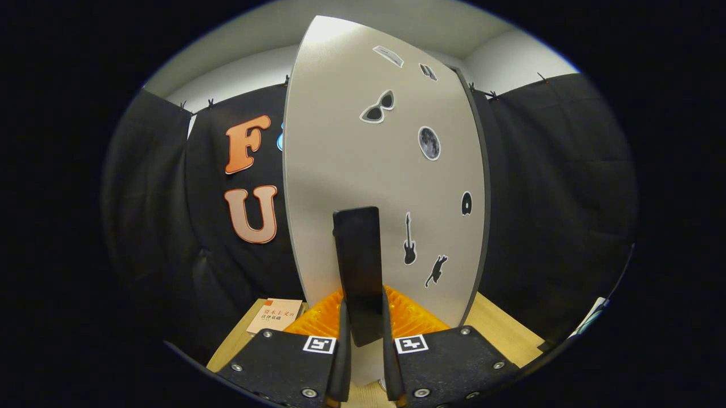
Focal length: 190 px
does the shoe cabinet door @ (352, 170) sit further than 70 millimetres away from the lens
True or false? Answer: true
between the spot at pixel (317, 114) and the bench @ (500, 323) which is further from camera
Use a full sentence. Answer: Of the spot at pixel (317, 114) and the bench @ (500, 323), the one farther from the camera is the bench @ (500, 323).
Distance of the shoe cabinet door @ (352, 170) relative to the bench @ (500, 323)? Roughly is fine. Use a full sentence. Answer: The Euclidean distance from the bench @ (500, 323) to the shoe cabinet door @ (352, 170) measures 695 millimetres.
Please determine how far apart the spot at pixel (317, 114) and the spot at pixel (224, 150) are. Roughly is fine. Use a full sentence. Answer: The estimated distance from the spot at pixel (224, 150) to the spot at pixel (317, 114) is 808 millimetres.
